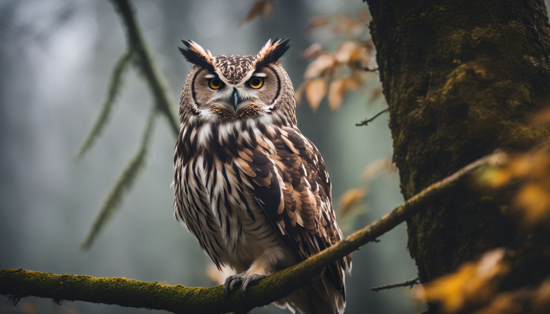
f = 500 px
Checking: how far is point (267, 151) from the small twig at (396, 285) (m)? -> It comes to 0.290 m.
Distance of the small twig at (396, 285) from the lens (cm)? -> About 73.2 cm.
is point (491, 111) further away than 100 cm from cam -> No.
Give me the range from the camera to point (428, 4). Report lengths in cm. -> It's 70.1 cm away.
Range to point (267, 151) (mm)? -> The camera is 833 mm from point (267, 151).
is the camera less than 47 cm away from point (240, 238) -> No.
